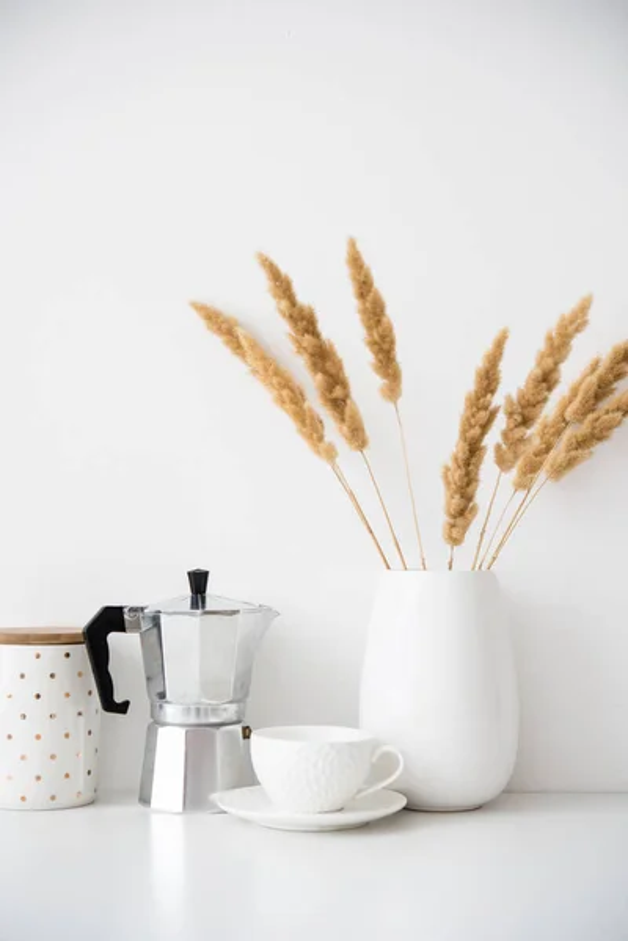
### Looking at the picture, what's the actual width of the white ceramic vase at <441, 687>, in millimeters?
129 mm

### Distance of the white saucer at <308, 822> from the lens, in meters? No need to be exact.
1.29 m

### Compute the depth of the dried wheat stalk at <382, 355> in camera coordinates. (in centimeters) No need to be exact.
141 cm

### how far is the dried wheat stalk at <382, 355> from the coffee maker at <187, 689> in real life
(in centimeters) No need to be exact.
33 cm

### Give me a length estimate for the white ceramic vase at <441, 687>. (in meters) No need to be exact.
0.20 m

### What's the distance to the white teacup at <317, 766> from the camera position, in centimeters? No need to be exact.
129 cm

